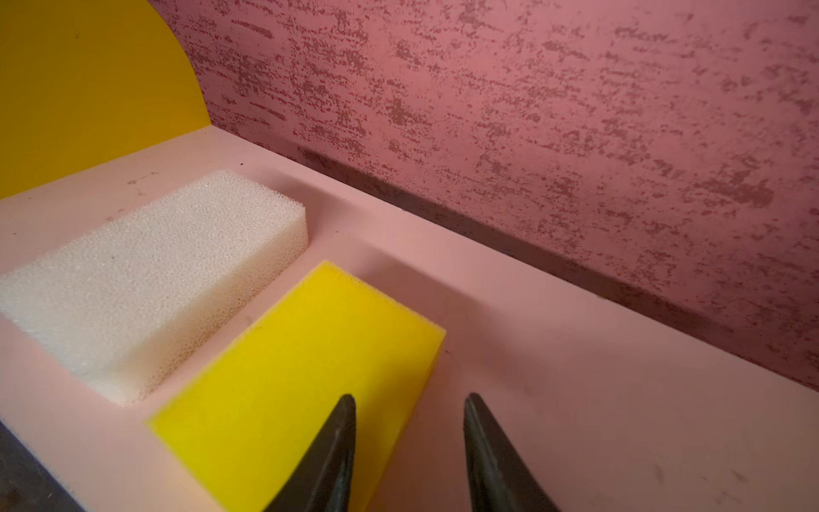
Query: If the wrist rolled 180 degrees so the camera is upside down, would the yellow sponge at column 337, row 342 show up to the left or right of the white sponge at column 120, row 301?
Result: Left
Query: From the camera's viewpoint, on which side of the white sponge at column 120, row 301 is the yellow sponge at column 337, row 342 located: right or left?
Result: Right
